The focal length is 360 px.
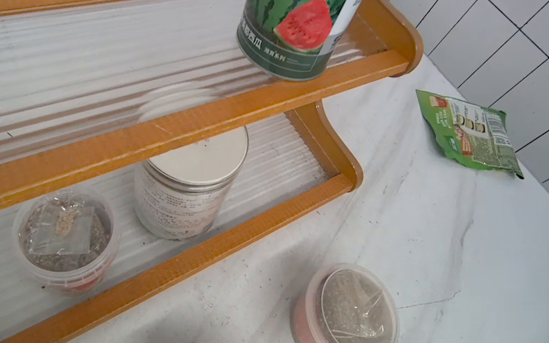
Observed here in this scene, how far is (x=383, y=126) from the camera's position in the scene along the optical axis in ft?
1.743

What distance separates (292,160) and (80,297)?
26.6cm

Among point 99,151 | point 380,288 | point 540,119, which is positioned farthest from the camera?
point 540,119

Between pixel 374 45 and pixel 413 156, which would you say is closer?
pixel 374 45

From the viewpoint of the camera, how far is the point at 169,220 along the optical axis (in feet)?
0.921

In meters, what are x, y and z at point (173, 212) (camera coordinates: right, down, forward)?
(-0.079, 0.030, 0.269)

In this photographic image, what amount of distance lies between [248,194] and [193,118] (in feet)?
0.600

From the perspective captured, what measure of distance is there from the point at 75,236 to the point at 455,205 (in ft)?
1.510

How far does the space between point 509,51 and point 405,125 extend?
0.762ft

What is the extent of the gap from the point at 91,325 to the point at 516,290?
473 mm

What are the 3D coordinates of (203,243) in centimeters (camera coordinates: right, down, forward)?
(-6.6, 6.2, 32.0)

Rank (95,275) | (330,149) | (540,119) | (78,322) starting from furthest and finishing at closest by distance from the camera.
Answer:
(540,119), (330,149), (78,322), (95,275)

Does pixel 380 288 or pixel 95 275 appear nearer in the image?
pixel 95 275

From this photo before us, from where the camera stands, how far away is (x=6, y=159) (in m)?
0.156

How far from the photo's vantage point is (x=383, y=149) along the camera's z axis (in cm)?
50.8

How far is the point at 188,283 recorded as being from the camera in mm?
317

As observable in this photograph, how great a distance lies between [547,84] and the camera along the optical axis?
0.619m

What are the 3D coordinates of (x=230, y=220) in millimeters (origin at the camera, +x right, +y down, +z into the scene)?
(-46, 47, 362)

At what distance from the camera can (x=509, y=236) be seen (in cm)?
51.9

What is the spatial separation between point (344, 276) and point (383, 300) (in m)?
0.036

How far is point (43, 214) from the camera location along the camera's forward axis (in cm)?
22.2

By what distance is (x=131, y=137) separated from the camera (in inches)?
7.43

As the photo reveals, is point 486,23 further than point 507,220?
Yes
